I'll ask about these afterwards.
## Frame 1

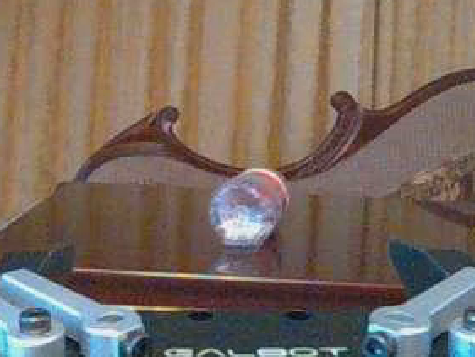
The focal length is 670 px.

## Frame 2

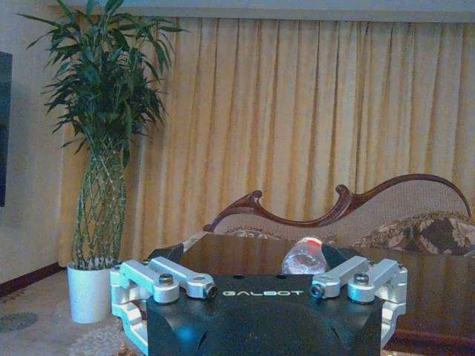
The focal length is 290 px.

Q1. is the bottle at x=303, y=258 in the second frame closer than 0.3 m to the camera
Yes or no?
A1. no

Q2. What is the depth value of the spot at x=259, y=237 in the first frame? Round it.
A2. The spot at x=259, y=237 in the first frame lies at roughly 0.6 m from the camera.

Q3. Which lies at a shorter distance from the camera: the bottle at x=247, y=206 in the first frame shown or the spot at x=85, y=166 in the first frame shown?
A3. Measured from the camera, the closer of the bottle at x=247, y=206 in the first frame shown and the spot at x=85, y=166 in the first frame shown is the bottle at x=247, y=206 in the first frame shown.

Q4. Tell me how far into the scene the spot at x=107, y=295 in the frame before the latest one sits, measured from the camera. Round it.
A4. Looking through the camera, the spot at x=107, y=295 in the frame before the latest one is about 0.5 m away.

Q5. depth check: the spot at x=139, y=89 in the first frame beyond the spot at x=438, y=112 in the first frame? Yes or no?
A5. yes

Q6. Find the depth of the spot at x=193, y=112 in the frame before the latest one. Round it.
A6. The camera is separated from the spot at x=193, y=112 in the frame before the latest one by 2.6 m.

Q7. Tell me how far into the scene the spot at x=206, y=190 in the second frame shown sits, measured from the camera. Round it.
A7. Measured from the camera, the spot at x=206, y=190 in the second frame shown is 2.6 m away.

